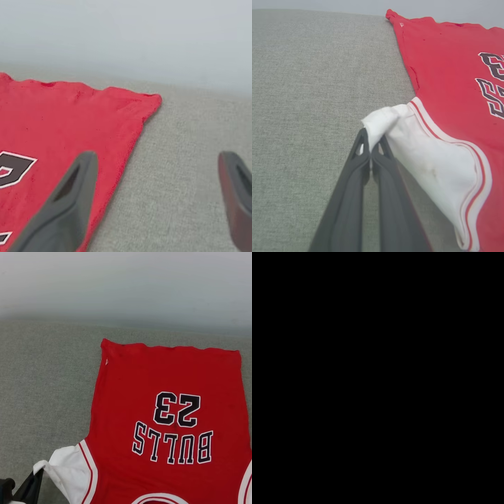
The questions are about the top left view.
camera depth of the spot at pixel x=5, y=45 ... 76cm
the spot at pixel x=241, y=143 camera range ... 34cm
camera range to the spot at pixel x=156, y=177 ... 31cm
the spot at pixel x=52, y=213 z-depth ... 8cm
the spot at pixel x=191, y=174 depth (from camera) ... 31cm
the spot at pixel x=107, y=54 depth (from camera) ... 68cm
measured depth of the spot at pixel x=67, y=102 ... 42cm
